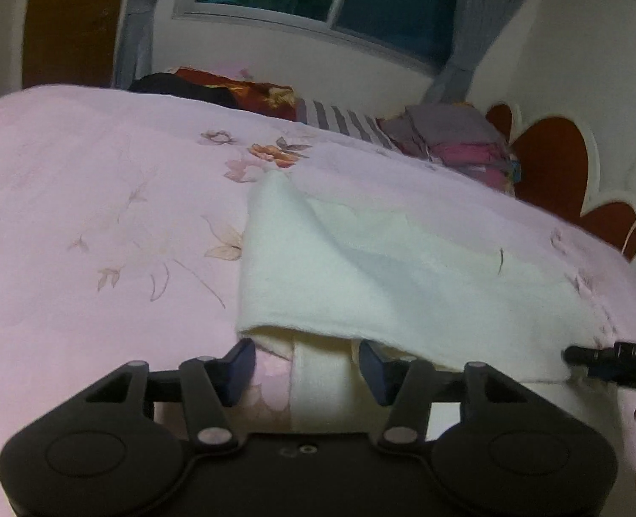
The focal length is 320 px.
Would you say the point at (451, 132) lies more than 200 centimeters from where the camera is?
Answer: no
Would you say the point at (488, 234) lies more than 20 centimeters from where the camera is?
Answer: yes
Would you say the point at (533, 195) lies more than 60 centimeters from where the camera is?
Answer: yes
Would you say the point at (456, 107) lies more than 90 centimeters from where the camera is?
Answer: yes
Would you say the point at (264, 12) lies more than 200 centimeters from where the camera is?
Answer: no
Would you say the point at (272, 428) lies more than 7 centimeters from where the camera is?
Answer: yes
